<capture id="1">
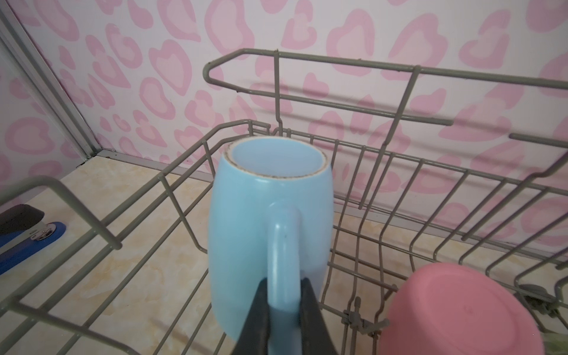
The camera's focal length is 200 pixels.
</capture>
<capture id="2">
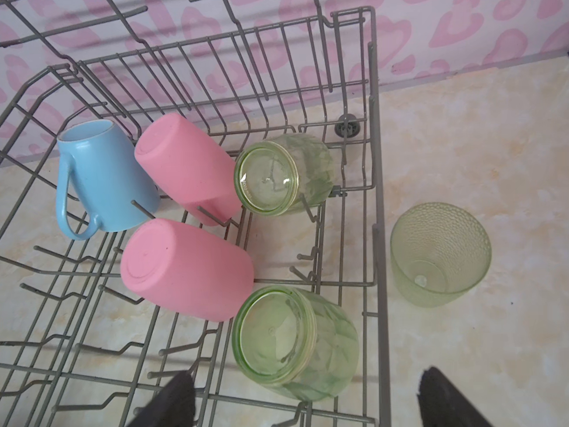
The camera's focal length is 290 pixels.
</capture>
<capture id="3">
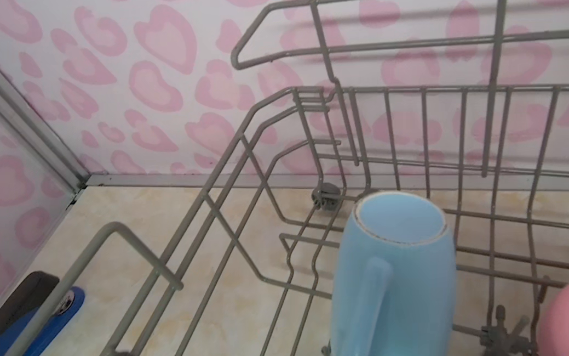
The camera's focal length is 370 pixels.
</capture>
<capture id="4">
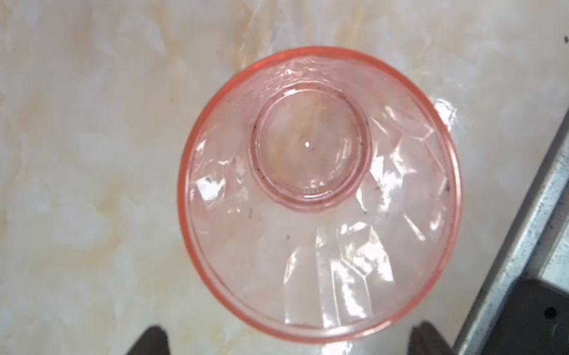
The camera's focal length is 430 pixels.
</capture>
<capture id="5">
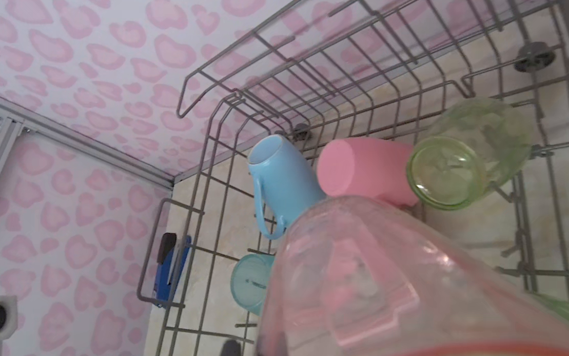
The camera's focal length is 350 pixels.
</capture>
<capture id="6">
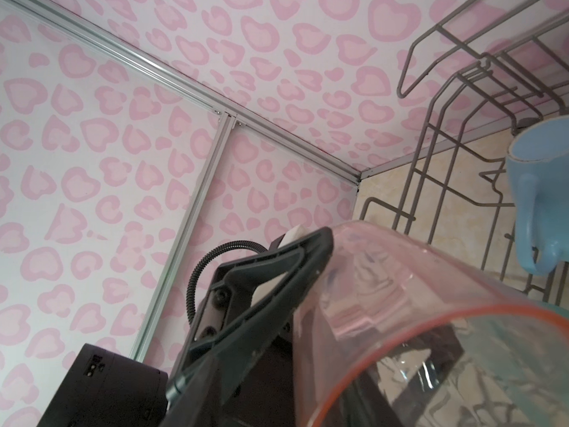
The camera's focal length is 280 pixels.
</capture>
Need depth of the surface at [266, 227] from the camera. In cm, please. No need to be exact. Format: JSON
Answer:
{"value_cm": 75}
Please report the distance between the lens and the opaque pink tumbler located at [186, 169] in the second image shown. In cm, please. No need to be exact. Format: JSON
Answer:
{"value_cm": 29}
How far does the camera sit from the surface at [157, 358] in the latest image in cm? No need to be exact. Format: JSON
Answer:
{"value_cm": 63}
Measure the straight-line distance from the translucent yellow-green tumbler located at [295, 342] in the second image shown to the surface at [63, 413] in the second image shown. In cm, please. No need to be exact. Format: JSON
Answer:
{"value_cm": 34}
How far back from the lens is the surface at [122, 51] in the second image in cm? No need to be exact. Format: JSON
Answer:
{"value_cm": 47}
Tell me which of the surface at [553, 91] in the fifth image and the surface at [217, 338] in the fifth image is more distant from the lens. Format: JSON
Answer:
{"value": "surface at [217, 338] in the fifth image"}
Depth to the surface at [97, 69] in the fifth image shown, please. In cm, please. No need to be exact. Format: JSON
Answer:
{"value_cm": 61}
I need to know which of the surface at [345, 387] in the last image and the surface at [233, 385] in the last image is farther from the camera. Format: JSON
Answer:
{"value": "surface at [233, 385] in the last image"}
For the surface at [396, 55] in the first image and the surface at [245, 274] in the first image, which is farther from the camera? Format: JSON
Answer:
{"value": "surface at [396, 55] in the first image"}
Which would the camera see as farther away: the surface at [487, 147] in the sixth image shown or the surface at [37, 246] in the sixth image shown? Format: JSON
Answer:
{"value": "surface at [37, 246] in the sixth image shown"}
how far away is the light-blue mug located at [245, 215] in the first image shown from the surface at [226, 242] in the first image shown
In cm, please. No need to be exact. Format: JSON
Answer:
{"value_cm": 2}
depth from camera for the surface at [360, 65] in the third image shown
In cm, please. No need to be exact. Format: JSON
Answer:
{"value_cm": 37}
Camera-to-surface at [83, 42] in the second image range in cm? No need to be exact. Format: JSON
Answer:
{"value_cm": 46}
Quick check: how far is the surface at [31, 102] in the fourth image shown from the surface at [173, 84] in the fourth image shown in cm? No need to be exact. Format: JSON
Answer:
{"value_cm": 7}
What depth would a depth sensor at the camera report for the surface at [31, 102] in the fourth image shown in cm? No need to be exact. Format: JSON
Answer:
{"value_cm": 21}
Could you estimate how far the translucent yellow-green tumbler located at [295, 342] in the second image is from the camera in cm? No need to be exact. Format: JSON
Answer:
{"value_cm": 19}
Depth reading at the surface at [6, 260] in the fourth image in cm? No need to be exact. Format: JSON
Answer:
{"value_cm": 23}
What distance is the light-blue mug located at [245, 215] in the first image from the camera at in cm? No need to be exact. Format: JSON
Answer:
{"value_cm": 9}
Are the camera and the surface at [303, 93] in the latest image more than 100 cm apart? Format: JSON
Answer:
{"value": false}
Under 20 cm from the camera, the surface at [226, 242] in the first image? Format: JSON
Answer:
{"value": true}
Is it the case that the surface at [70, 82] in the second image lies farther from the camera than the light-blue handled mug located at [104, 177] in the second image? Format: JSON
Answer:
{"value": true}
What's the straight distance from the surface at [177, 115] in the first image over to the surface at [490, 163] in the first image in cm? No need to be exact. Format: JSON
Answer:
{"value_cm": 51}
